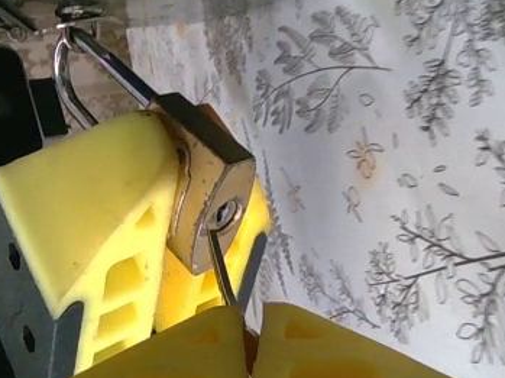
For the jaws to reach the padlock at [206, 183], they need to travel 0 in left, 1 in up and 1 in forward.
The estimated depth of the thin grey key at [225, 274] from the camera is 5 in.
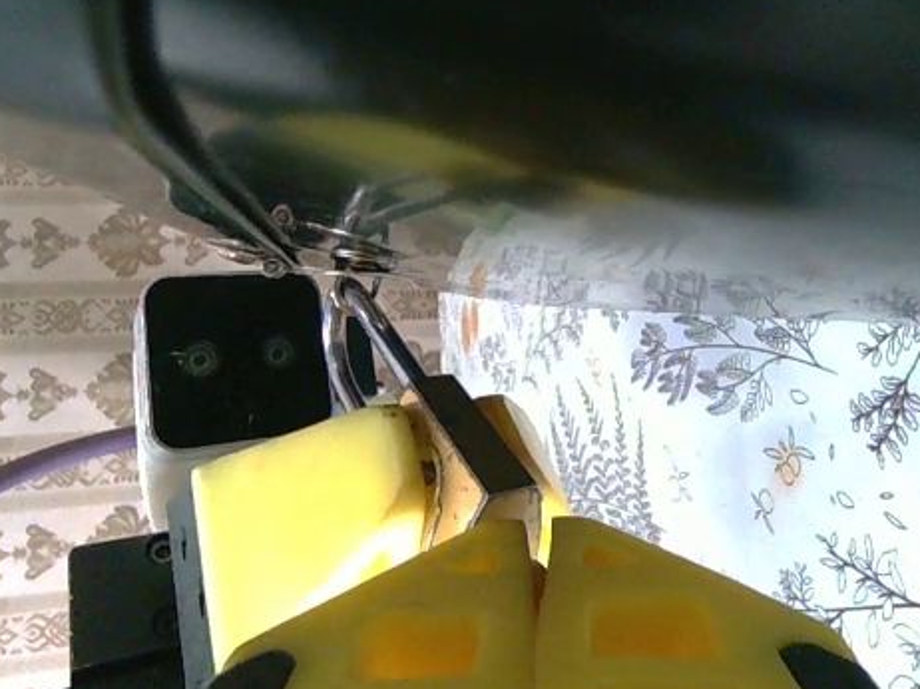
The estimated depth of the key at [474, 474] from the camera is 4 in.
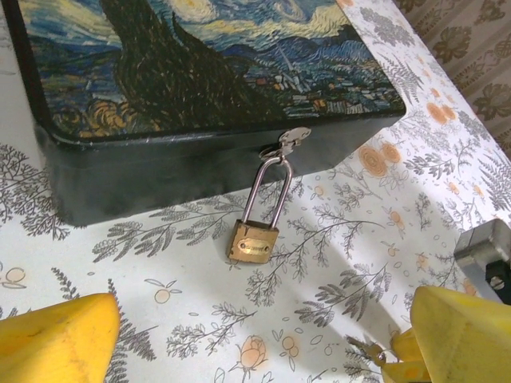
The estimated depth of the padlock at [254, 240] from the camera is 8 in.
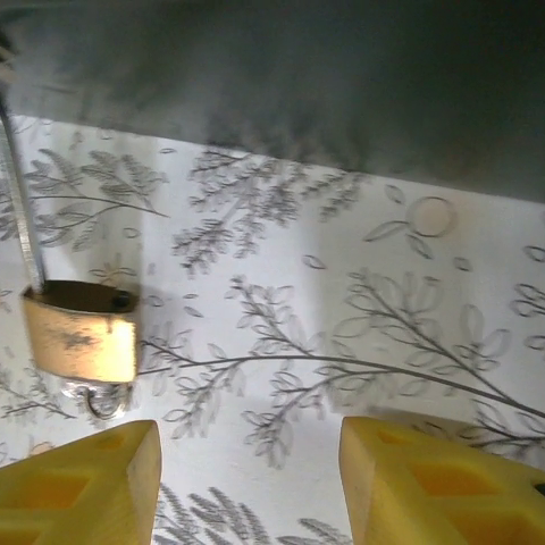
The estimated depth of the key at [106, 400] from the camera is 5 in.
